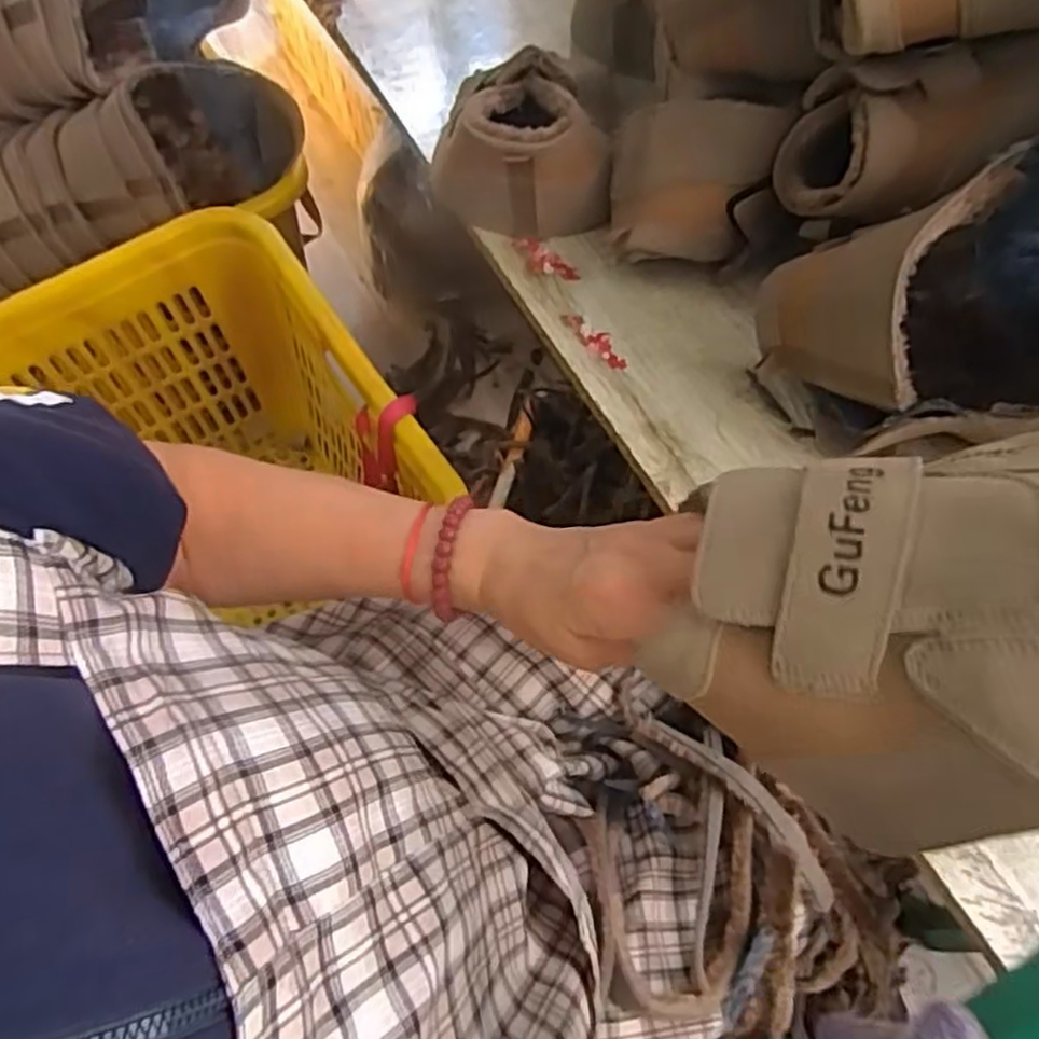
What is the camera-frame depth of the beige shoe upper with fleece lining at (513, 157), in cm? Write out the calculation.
Edge pixels: (530, 45), (530, 239)
Actual size across the view ≈ 15.4 cm
Apparent size = 239 - 45 = 194 px
Focal length ≈ 810 px
Depth = focal length · actual size / apparent size = 810 · 15.4 / 194 = 64.3 cm
